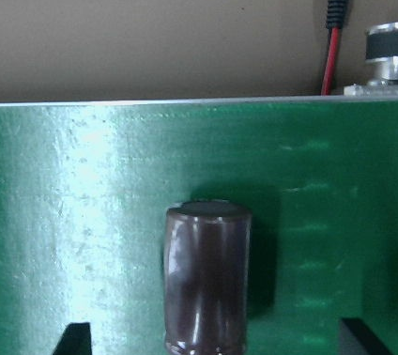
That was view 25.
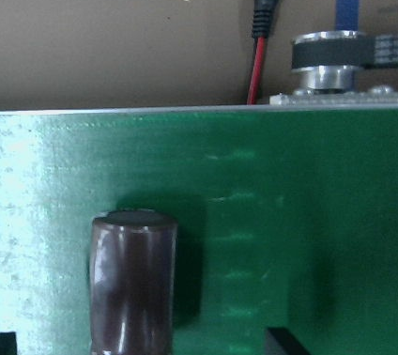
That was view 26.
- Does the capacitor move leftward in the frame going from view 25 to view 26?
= yes
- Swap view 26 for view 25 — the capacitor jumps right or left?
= right
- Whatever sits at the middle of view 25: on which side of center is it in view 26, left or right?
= left
